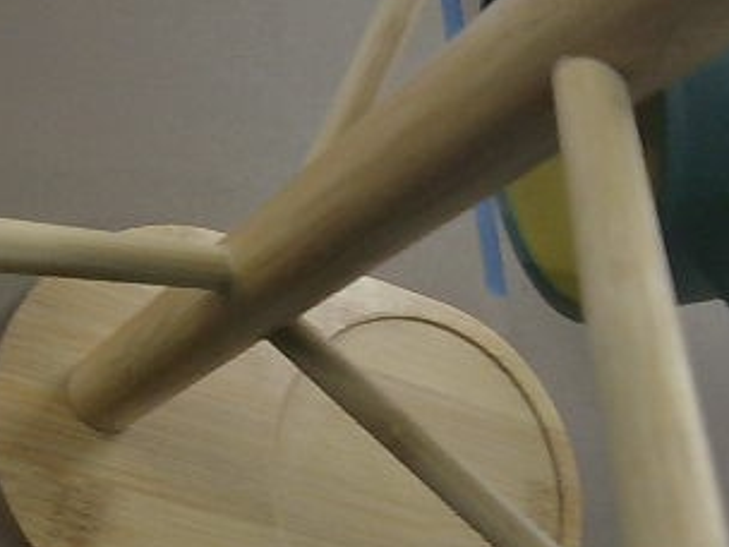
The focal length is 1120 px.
[request] Quick one: depth of pixel x=675, y=449? (in inches)
[reply] I'd say 4.5 inches.
[request] distance from camera to pixel x=550, y=207? (in inches)
[reply] Close to 8.9 inches.
[request] How much distance separates the camera from pixel x=711, y=416? (in inches)
[reply] Its depth is about 19.3 inches.
[request] what is distance of pixel x=274, y=113 to the camera
(in inches)
[reply] Its depth is about 16.6 inches.
[request] Is pixel x=298, y=519 less than 7 inches away from where the picture was taken? Yes or no?
[reply] No
[request] Camera-to-pixel x=449, y=3 range? (in inches)
[reply] Its depth is about 19.4 inches.
